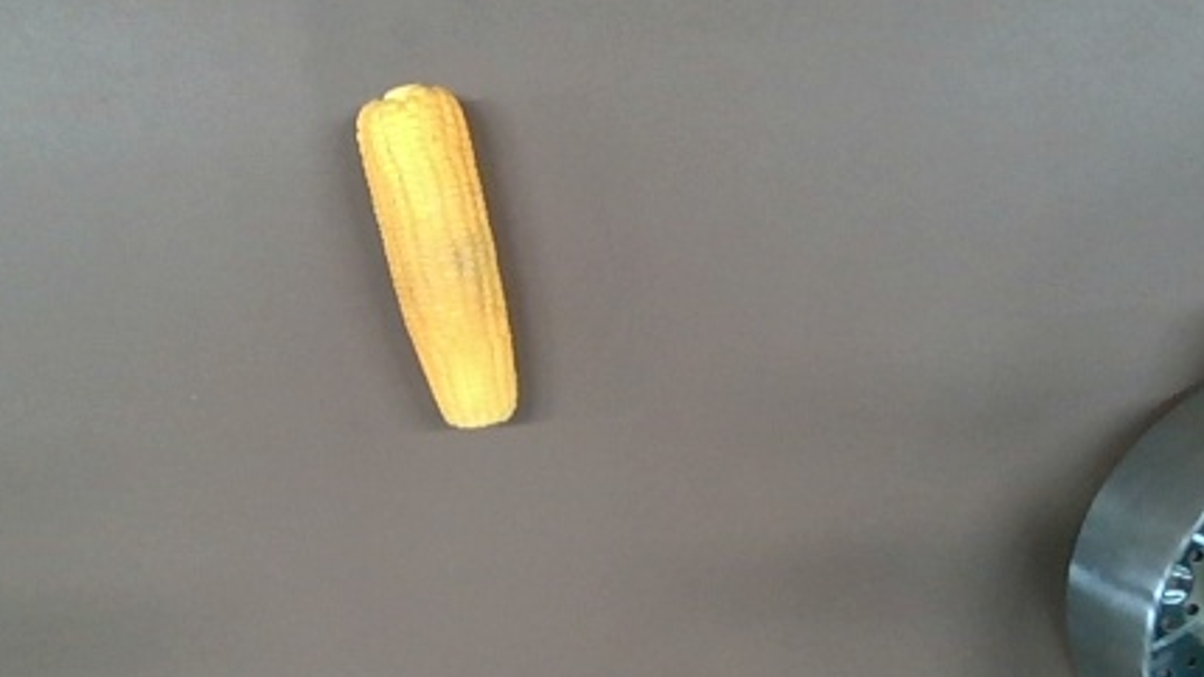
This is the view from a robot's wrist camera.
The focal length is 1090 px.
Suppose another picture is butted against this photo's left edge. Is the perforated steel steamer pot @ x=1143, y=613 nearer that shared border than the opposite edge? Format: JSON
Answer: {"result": "no"}
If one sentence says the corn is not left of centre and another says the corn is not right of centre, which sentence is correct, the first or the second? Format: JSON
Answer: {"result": "the second"}
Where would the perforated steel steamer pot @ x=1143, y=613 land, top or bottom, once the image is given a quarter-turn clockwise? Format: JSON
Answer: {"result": "bottom"}
